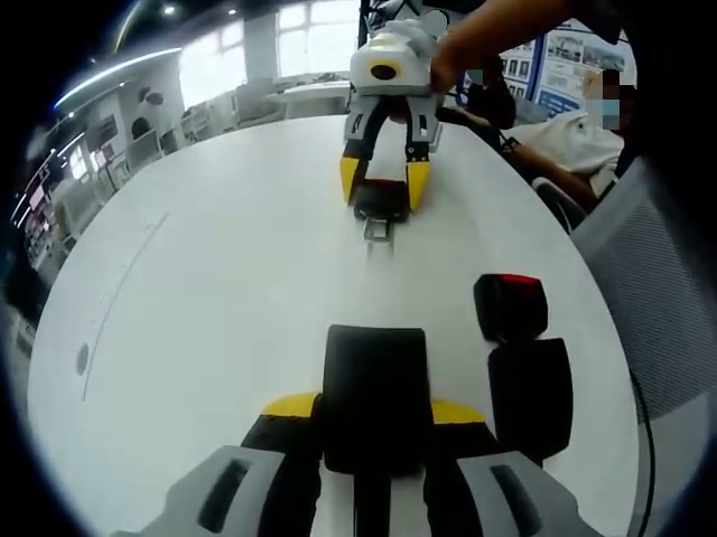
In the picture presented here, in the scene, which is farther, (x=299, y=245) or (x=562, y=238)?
(x=562, y=238)

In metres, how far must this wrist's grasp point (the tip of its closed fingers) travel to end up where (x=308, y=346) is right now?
0.054

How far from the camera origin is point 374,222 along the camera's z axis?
0.213 metres

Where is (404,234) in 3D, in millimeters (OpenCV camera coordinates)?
(32, -48, 209)

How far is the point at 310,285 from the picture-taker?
17.2 centimetres

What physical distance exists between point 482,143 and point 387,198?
41.4 centimetres

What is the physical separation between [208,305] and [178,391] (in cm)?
7.2

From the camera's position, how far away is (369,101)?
0.651 feet

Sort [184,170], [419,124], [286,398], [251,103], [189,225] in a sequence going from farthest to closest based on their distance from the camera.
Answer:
[251,103] → [184,170] → [189,225] → [419,124] → [286,398]

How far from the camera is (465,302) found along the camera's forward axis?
0.546ft

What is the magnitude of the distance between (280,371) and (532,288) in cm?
17.7

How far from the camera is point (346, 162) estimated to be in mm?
217

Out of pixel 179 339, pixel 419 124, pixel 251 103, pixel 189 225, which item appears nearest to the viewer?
pixel 179 339

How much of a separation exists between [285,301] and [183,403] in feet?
0.356

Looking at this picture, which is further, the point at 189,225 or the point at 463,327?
the point at 189,225

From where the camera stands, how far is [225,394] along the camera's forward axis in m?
0.119

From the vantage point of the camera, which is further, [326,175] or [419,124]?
[326,175]

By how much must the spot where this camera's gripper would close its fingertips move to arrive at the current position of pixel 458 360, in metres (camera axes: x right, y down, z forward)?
(0.054, -0.012, 0.024)

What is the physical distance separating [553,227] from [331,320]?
30.4 cm

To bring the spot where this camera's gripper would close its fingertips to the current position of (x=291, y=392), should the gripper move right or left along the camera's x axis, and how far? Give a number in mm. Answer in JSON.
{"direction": "left", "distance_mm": 49}

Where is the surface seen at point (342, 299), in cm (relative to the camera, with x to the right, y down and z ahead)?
(-1.9, 0.8, 16.5)

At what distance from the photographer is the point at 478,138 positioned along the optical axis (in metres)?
0.457

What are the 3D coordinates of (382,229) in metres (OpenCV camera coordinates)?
(0.012, -0.053, 0.210)

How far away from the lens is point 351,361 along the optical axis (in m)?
0.105

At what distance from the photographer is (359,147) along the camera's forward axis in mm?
213

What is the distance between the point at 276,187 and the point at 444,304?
0.237 metres

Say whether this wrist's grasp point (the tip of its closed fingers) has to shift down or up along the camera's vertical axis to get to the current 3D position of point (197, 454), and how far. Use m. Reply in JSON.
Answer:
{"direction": "down", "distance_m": 0.046}
